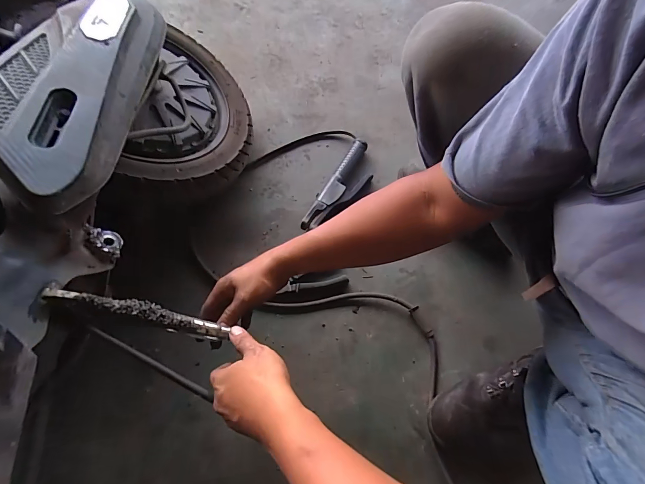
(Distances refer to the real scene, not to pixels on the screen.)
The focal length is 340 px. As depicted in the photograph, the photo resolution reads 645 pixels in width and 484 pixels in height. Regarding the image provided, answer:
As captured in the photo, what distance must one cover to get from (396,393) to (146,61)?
0.684m

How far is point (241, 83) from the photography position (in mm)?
909

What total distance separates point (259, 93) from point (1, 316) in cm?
73.1

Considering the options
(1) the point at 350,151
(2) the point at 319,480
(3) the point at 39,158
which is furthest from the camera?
(1) the point at 350,151

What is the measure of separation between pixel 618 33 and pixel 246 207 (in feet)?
2.153

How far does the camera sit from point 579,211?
0.254m

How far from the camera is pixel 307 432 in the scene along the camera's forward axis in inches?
10.78

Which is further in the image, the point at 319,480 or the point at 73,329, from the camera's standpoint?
the point at 73,329

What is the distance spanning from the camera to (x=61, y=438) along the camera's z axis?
1.787ft

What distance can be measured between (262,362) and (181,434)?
0.375m

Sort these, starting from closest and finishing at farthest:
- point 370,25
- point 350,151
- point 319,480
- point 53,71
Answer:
point 319,480 < point 53,71 < point 350,151 < point 370,25

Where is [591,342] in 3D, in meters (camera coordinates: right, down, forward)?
(0.285, 0.106, 0.351)

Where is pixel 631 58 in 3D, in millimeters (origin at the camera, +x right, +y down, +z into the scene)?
(169, -100, 180)

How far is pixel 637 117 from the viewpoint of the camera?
0.606ft

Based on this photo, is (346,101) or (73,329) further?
(346,101)

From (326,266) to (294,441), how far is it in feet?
0.743

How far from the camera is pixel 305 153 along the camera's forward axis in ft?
2.689

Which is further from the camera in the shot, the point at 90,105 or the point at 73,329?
the point at 73,329

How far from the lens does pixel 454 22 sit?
12.86 inches

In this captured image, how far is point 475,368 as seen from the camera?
614 mm

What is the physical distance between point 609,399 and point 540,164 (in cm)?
21.2

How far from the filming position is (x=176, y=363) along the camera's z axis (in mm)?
617

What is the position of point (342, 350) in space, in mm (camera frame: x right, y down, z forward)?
(39, 205, 641)
